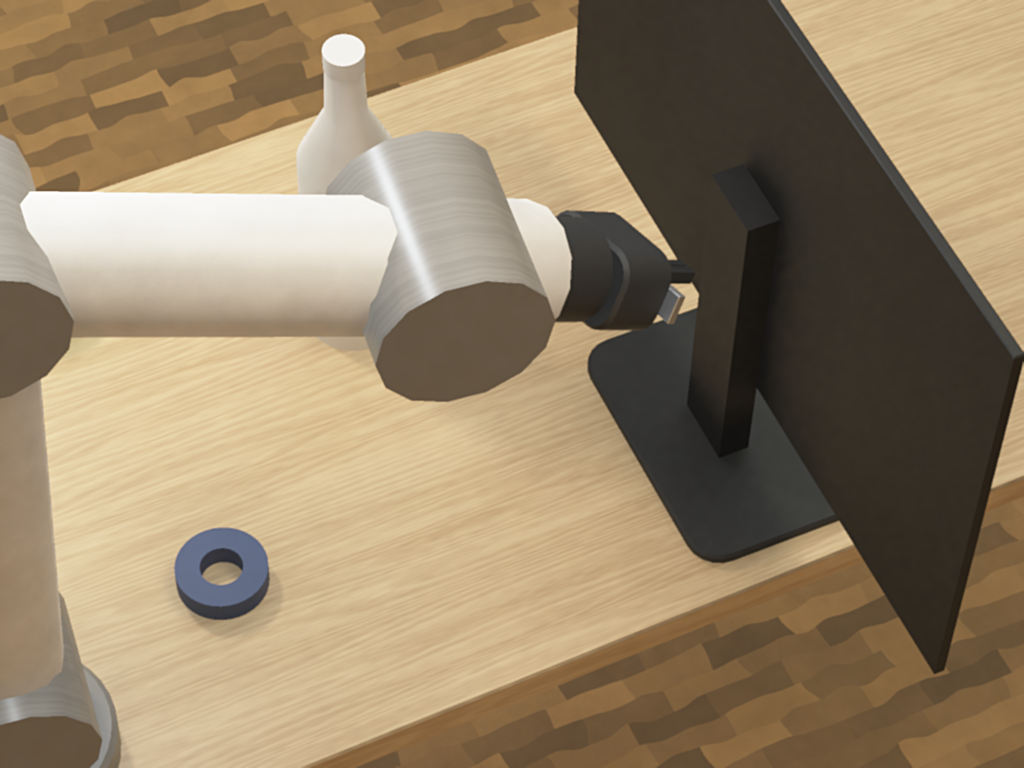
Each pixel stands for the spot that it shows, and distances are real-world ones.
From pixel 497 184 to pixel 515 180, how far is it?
2.215ft

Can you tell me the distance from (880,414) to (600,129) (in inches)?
17.69

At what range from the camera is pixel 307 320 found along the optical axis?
1.697 meters

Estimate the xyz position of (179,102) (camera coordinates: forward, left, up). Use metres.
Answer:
(3.414, 0.381, 0.323)

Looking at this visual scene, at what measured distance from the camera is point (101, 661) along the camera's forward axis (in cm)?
214.5

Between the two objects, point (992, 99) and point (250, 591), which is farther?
point (992, 99)

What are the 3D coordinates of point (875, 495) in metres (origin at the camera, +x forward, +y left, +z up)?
(2.046, -0.250, -0.077)

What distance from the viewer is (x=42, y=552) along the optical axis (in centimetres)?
186.3

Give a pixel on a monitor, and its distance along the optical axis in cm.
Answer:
[794, 309], 207.3 cm

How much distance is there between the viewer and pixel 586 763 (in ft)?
9.547

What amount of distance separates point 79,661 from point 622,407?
1.586ft

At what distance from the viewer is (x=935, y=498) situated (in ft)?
6.390

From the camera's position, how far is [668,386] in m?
2.288

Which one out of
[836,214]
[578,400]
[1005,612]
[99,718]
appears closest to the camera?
[836,214]

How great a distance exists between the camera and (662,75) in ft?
7.105

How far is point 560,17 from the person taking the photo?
3.503 m

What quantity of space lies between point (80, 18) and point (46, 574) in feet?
5.606

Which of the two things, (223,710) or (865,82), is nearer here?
(223,710)
